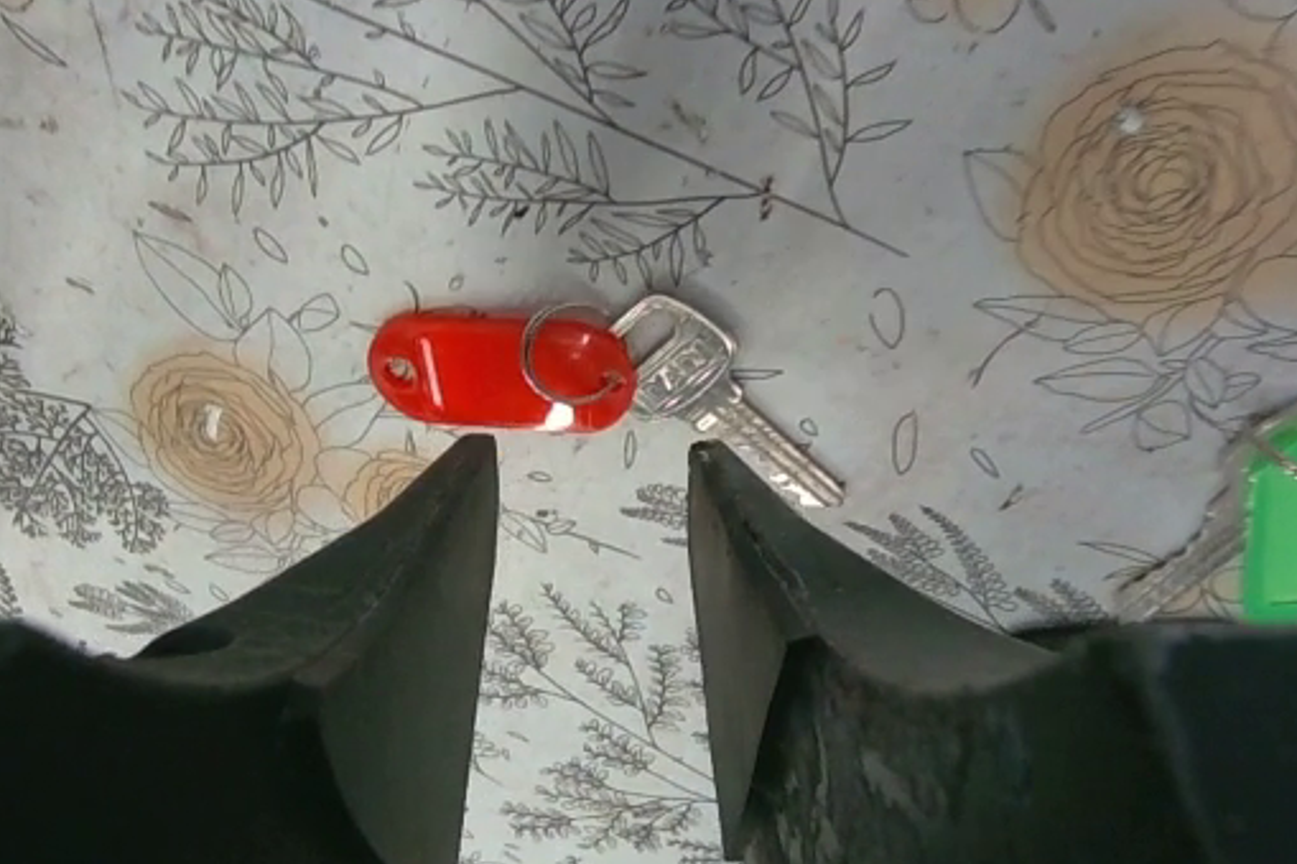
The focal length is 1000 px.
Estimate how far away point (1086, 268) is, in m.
0.15
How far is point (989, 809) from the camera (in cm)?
4.5
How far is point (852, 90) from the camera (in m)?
0.14
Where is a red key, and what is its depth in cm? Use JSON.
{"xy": [442, 365], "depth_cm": 17.3}
